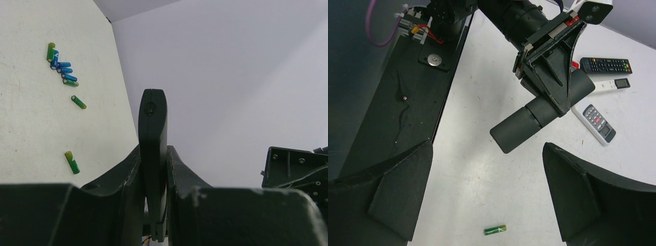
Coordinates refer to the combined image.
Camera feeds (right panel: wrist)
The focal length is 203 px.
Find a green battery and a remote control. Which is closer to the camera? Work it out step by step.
Green battery: pixel (495, 231), depth ≈ 38.6 cm
Remote control: pixel (543, 115), depth ≈ 26.2 cm
Depths: 26.2 < 38.6
Closer to the camera: remote control
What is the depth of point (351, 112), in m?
0.38
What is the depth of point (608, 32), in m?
0.63
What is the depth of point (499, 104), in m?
0.47
